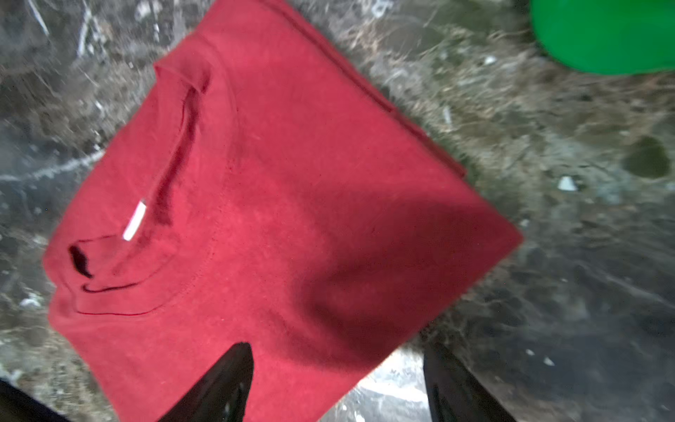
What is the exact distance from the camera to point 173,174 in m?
0.151

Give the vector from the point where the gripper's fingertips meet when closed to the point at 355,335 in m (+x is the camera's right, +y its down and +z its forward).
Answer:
(0.011, 0.007, 0.028)

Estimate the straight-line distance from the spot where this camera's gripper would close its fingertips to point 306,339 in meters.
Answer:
0.039

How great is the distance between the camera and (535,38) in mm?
112

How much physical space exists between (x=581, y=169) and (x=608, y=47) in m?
0.044

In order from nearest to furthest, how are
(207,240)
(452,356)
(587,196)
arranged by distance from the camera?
1. (452,356)
2. (587,196)
3. (207,240)

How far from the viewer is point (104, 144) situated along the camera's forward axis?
19.9 cm

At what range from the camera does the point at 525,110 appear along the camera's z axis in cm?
11.3

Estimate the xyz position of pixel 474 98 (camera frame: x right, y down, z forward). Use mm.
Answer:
(71, -55, 119)

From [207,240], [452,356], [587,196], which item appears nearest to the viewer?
[452,356]

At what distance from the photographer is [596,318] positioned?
105 millimetres

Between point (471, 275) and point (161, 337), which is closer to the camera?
point (471, 275)

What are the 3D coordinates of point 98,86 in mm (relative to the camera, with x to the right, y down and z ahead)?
(-201, -103, 201)

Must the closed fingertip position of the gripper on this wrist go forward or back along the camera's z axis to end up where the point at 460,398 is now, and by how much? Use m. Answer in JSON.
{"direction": "back", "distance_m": 0.028}

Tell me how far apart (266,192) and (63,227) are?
18.0 centimetres

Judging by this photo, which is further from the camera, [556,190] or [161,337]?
[161,337]

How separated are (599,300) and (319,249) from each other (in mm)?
129

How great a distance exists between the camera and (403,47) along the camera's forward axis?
129 millimetres

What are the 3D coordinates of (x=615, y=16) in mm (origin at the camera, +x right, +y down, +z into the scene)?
(100, -66, 84)

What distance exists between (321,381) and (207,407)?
78 mm

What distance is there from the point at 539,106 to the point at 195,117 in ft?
0.613

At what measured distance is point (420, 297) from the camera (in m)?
0.115

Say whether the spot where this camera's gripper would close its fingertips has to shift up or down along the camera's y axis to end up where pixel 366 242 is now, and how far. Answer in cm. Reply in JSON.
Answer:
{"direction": "up", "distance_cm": 3.8}

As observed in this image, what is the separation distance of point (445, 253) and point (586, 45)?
9.6 cm

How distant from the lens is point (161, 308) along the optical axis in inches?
6.10

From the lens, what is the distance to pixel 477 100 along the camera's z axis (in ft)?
0.391

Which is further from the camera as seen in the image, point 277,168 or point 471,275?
point 277,168
